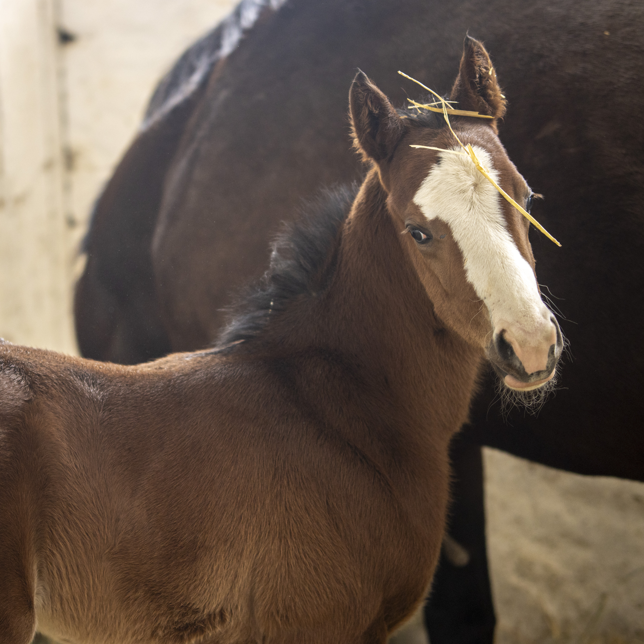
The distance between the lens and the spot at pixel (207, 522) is 46.4 inches.
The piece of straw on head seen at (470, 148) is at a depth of 44.9 inches.
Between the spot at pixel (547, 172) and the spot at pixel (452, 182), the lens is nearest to the spot at pixel (452, 182).
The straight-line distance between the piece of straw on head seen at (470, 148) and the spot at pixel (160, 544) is 20.7 inches.
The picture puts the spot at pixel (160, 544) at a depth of 45.6 inches.
